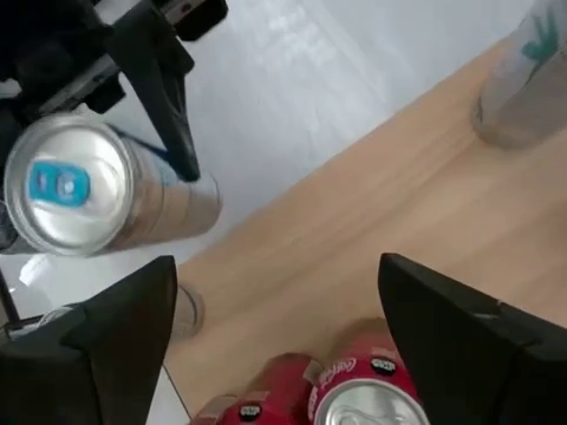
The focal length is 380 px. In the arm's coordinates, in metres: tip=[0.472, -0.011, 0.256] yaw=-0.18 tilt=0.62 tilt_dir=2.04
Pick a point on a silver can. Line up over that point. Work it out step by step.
Silver can: at (559, 59)
Where the gripper would land: (361, 266)
Offset right in the image ≈ 0.096 m
Offset up in the image ≈ 0.088 m
Image right, in the arm's axes = (cos(yaw), sin(yaw)) = (cos(-0.18), sin(-0.18)) = (0.984, -0.179)
Image up, in the arm's axes = (-sin(yaw), cos(yaw)) = (0.179, 0.984)
Move = offset right * image right + offset up * image up = 0.096 * (0.984, -0.179) + 0.088 * (0.179, 0.984) = (0.110, 0.069) m
New position = tip + move = (0.472, -0.011) + (0.110, 0.069) = (0.582, 0.058) m
Distance to move = sqrt(0.110^2 + 0.069^2) = 0.130 m
Already lined up (within 0.02 m)? 0.130 >= 0.02, so no
